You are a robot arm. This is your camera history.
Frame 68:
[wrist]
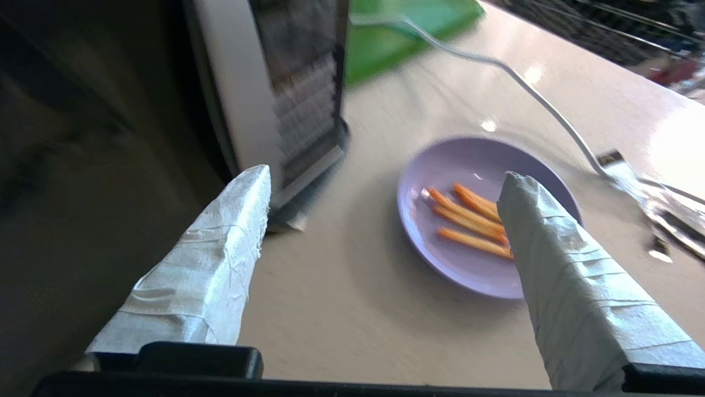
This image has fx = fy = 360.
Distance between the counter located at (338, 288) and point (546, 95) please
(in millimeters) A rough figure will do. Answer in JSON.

{"answer_mm": 410}

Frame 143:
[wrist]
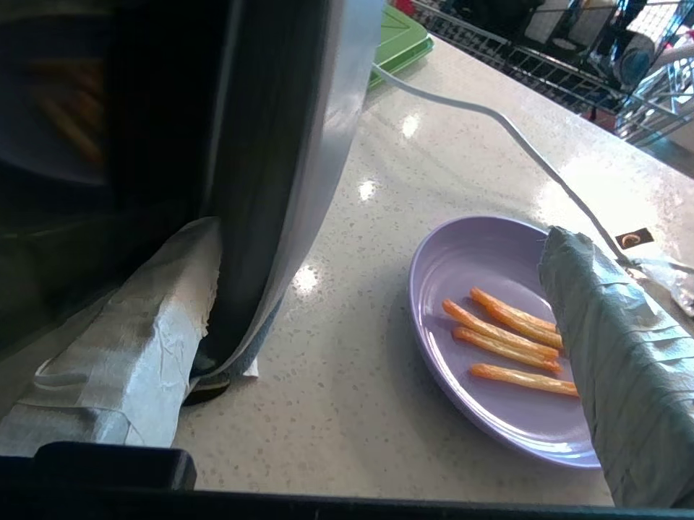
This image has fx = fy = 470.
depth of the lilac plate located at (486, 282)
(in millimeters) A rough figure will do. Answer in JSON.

{"answer_mm": 368}

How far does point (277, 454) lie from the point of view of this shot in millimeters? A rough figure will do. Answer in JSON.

{"answer_mm": 248}

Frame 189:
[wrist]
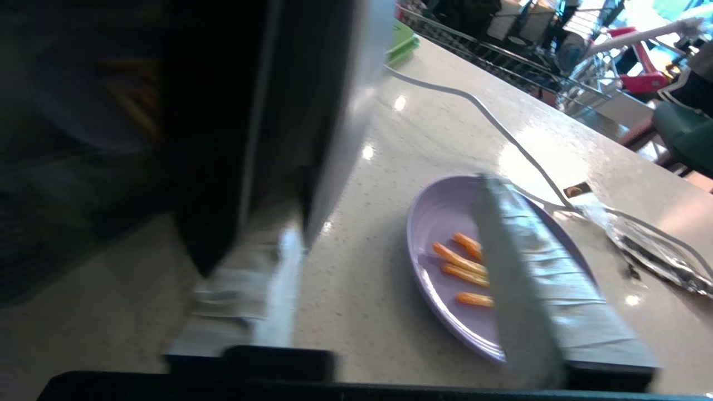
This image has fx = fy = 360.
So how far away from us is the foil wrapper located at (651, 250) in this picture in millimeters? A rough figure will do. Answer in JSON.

{"answer_mm": 431}

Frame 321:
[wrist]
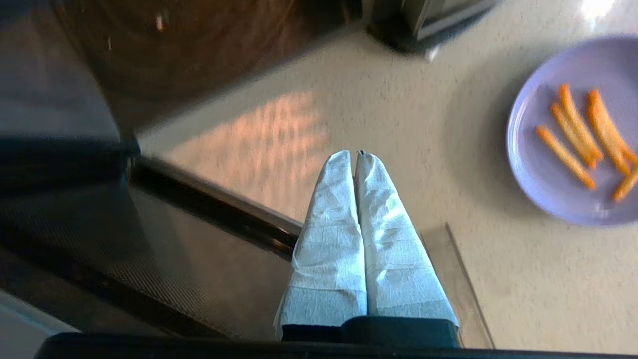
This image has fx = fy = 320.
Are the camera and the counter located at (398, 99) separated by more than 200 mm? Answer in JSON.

{"answer": true}

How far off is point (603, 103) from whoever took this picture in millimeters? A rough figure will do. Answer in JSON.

{"answer_mm": 339}

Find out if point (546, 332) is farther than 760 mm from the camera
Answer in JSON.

{"answer": false}

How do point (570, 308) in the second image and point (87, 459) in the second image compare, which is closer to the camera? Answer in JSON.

{"answer": "point (87, 459) in the second image"}

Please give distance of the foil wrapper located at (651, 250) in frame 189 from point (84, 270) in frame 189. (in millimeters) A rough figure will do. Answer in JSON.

{"answer_mm": 571}

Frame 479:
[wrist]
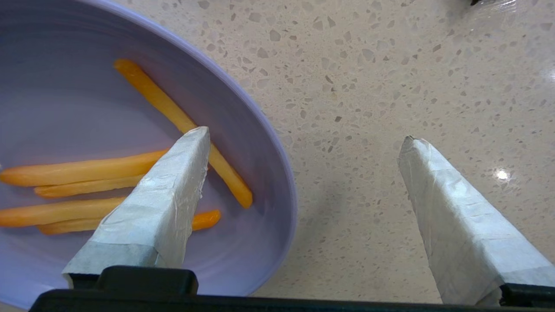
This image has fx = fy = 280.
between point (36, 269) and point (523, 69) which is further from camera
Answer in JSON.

{"answer": "point (36, 269)"}

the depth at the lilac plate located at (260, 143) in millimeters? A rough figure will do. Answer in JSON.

{"answer_mm": 125}

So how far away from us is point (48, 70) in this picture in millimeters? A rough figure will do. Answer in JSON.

{"answer_mm": 115}

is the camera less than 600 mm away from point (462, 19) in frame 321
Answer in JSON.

{"answer": true}

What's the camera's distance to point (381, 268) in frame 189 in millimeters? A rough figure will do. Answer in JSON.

{"answer_mm": 307}

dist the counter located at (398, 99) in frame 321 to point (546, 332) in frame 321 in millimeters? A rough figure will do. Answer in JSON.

{"answer_mm": 333}

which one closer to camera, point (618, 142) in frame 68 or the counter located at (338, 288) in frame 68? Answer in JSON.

{"answer": "counter located at (338, 288) in frame 68"}

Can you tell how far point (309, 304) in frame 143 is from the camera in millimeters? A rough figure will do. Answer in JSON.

{"answer_mm": 312}

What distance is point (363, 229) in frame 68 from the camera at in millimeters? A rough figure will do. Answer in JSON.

{"answer_mm": 386}

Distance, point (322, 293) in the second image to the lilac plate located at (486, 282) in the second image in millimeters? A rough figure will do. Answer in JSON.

{"answer_mm": 135}

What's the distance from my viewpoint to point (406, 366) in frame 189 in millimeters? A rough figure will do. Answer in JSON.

{"answer_mm": 264}

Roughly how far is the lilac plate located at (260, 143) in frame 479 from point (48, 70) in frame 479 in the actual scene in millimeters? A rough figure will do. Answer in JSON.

{"answer_mm": 93}

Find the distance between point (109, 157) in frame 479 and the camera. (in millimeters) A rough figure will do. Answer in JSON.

{"answer_mm": 138}

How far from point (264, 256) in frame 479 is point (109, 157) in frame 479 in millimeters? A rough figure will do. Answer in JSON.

{"answer_mm": 96}

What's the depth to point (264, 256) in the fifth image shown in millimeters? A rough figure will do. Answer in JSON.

{"answer_mm": 157}

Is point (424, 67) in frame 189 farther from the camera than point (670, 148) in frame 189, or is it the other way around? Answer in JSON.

{"answer": "point (670, 148) in frame 189"}

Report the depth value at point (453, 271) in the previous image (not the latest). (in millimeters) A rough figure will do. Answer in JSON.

{"answer_mm": 397}

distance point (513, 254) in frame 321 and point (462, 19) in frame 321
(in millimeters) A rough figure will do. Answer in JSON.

{"answer_mm": 276}

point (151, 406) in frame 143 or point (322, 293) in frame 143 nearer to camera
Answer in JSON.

{"answer": "point (151, 406) in frame 143"}

